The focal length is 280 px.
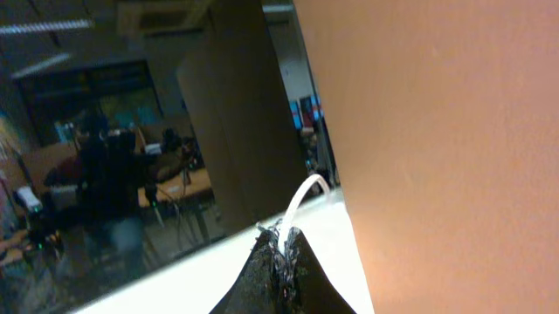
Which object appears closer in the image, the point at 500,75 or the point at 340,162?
the point at 500,75

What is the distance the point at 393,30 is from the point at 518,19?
0.10 meters

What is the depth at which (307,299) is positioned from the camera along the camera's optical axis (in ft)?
0.18

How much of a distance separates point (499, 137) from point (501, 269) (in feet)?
0.43

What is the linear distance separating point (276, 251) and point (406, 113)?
273 millimetres

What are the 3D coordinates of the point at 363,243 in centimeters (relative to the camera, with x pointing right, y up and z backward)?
(13.6, -13.8, -44.2)

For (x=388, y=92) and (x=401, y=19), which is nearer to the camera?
(x=401, y=19)

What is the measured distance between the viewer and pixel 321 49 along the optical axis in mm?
371

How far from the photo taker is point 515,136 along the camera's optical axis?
0.23 m

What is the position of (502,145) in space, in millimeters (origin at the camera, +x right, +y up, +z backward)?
(189, 9, -235)

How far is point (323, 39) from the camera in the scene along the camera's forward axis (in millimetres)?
363

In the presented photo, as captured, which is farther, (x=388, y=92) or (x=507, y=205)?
(x=388, y=92)

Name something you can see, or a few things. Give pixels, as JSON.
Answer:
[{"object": "white cable", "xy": [301, 196]}]

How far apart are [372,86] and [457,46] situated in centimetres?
9.7

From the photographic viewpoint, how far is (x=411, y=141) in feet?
1.01

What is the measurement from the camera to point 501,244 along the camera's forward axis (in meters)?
0.26

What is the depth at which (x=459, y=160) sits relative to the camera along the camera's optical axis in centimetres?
27.0

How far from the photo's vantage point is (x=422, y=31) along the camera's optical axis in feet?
0.86
